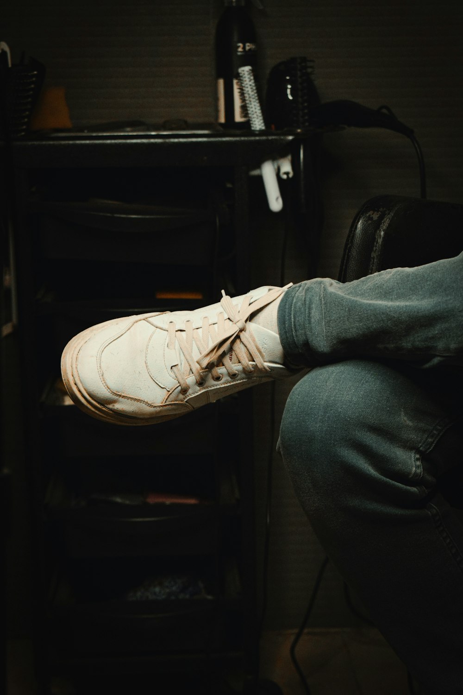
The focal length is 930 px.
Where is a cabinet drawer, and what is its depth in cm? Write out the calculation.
Location: (128, 238)
Edges: (40, 236), (213, 241)
Size in the image = sqrt((213 - 40)^2 + (241 - 236)^2) = 173 px
True size ≈ 24.9 cm
Depth = focal length * true size / size in the image = 930 * 24.9 / 173 = 133.9 cm
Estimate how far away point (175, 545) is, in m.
1.43
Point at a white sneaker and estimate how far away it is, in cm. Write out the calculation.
Location: (173, 358)
Edges: (65, 385), (278, 335)
Size in the image = sqrt((278 - 65)^2 + (385 - 335)^2) = 219 px
True size ≈ 26.4 cm
Depth = focal length * true size / size in the image = 930 * 26.4 / 219 = 112.1 cm
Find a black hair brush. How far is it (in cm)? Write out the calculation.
Location: (290, 94)
Edges: (283, 129), (297, 58)
Size in the image = sqrt((297 - 283)^2 + (129 - 58)^2) = 72 px
True size ≈ 11.1 cm
Depth = focal length * true size / size in the image = 930 * 11.1 / 72 = 143.4 cm
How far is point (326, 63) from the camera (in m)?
1.56
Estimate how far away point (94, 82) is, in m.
1.55
